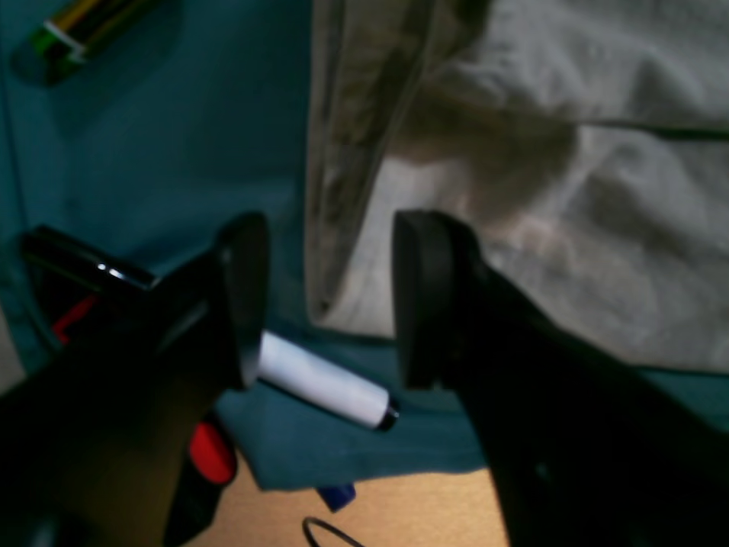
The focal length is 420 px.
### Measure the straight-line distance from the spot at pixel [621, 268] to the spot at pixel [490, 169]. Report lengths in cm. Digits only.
6.5

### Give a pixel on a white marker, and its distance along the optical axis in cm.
[325, 384], 15.7 cm

